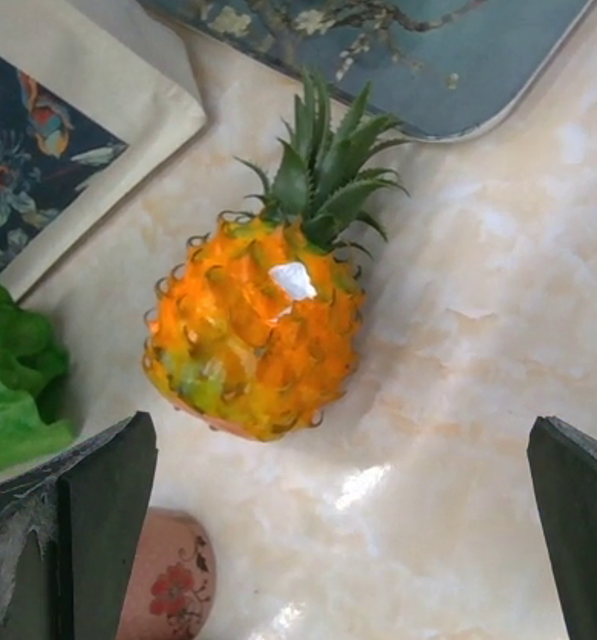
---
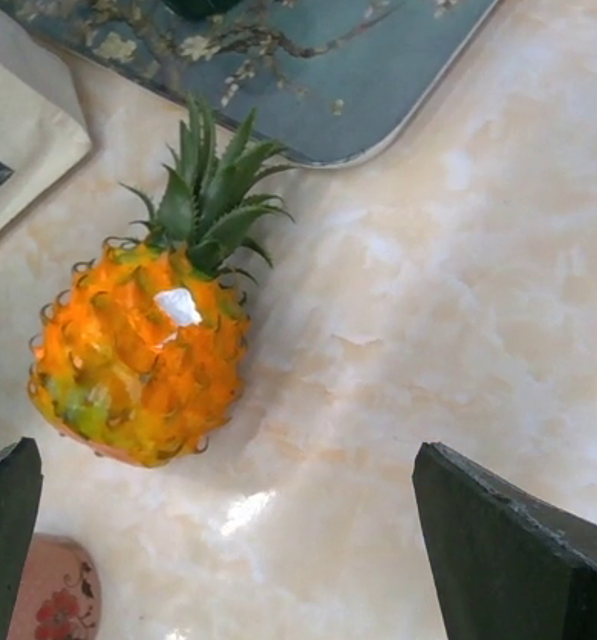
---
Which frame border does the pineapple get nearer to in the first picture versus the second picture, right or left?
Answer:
right
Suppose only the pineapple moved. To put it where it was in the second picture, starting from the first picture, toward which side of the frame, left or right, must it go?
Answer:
left
